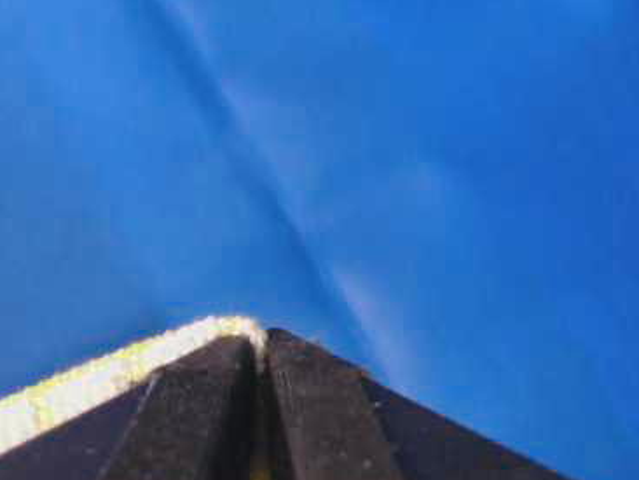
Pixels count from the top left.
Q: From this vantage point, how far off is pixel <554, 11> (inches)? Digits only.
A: 13.4
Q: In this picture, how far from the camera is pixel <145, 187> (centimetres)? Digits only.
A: 31.6
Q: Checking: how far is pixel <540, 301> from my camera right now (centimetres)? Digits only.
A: 30.4
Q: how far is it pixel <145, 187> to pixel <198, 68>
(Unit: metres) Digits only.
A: 0.040
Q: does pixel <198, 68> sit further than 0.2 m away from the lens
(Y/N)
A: Y
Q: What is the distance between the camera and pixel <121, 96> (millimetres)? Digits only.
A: 327
